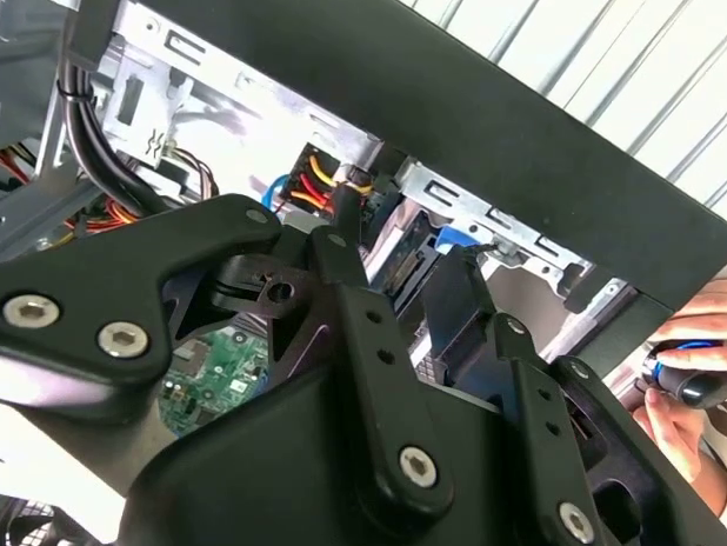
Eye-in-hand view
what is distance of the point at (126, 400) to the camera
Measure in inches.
Approx. 2.5 in.
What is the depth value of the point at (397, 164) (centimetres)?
Approx. 15.2 cm.
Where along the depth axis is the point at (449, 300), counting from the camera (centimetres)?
Approx. 14.5 cm.
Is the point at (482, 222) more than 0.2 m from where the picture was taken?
No.
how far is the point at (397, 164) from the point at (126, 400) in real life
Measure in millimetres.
Approx. 112 mm.
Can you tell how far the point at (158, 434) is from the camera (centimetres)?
Approx. 6.9 cm.
